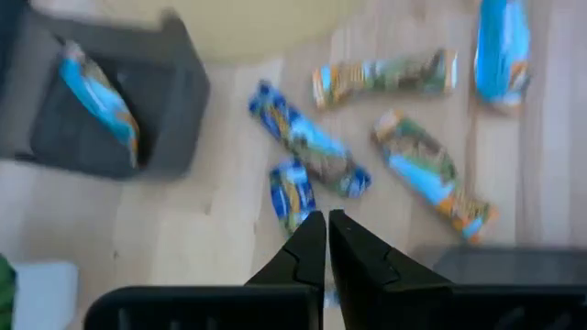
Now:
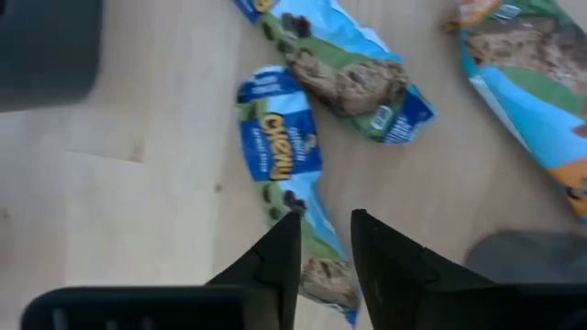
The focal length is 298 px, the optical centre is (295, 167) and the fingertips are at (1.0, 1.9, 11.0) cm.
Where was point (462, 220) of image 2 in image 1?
[400, 240]
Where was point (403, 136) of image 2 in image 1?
[356, 192]
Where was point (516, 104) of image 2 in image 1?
[413, 173]
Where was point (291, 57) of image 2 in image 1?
[298, 156]
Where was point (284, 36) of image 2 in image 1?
[294, 146]
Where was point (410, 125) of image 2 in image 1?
[359, 186]
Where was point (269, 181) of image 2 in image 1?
[288, 219]
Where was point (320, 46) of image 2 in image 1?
[312, 151]
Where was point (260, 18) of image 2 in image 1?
[282, 137]
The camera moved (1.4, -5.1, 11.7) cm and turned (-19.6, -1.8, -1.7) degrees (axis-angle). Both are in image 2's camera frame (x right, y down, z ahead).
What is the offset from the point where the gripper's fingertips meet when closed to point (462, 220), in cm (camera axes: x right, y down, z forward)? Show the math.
Same point in image 1: (400, 240)
Lens distortion: small
Corrected for the turn = (400, 240) rotated by (19.6, 1.8, 1.7) degrees = (407, 140)
Disparity in y = 140 − 220 = -80 px
Pixels from centre = 140 − 167 = -27 px
Depth = (focal length × move down − pixels from centre × move ahead) / disparity = (298 × (-5.1) − (-27) × 11.7) / (-80) = (-1519.8 − (-315.9)) / (-80) = -1203.9 / (-80) = 15.0 cm
Right of the camera = (x − centre x) × depth / focal length = (462 − 295) × 15.0 / 298 = 8.4 cm
Down from the camera = (y − centre y) × depth / focal length = (220 − 167) × 15.0 / 298 = 2.7 cm
From the fingertips = (right, down, depth) − fingertips = (8.4, 2.7, 15.0) − (1.0, 1.9, 11.0) = (7.4, 0.8, 4.0) cm
Is that point where the fingertips would close? no
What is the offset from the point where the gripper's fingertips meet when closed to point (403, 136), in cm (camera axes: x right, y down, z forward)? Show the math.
Same point in image 1: (356, 192)
Lens distortion: small
Corrected for the turn = (356, 192) rotated by (19.6, 1.8, 1.7) degrees = (369, 90)
Disparity in y = 90 − 136 = -46 px
Pixels from centre = 90 − 167 = -77 px
Depth = (focal length × move down − pixels from centre × move ahead) / disparity = (298 × (-5.1) − (-77) × 11.7) / (-46) = (-1519.8 − (-900.9)) / (-46) = -618.9 / (-46) = 13.5 cm
Right of the camera = (x − centre x) × depth / focal length = (403 − 295) × 13.5 / 298 = 4.9 cm
Down from the camera = (y − centre y) × depth / focal length = (136 − 167) × 13.5 / 298 = -1.4 cm
From the fingertips = (right, down, depth) − fingertips = (4.9, -1.4, 13.5) − (1.0, 1.9, 11.0) = (3.9, -3.3, 2.5) cm
Is that point where the fingertips would close? no
